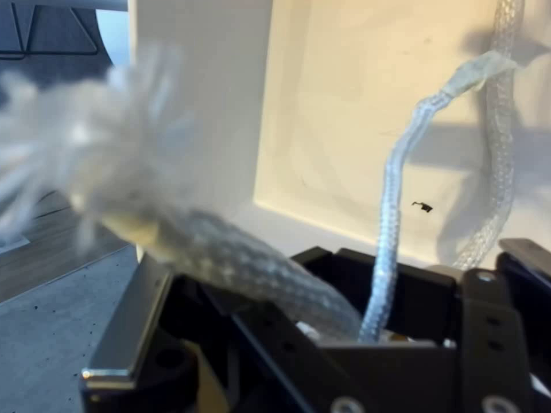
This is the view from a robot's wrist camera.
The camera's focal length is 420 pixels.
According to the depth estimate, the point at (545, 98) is 289 millimetres from the camera.
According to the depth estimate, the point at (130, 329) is 96 millimetres from the camera.
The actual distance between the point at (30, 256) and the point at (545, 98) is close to 1568 millimetres.
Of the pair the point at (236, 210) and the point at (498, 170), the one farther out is the point at (236, 210).
